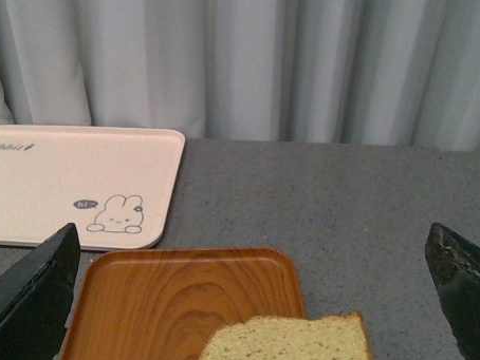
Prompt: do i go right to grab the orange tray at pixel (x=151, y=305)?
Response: No.

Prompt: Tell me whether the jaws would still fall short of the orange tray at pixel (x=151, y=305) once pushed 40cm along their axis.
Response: No.

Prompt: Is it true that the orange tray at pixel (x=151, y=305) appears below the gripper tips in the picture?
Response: Yes.

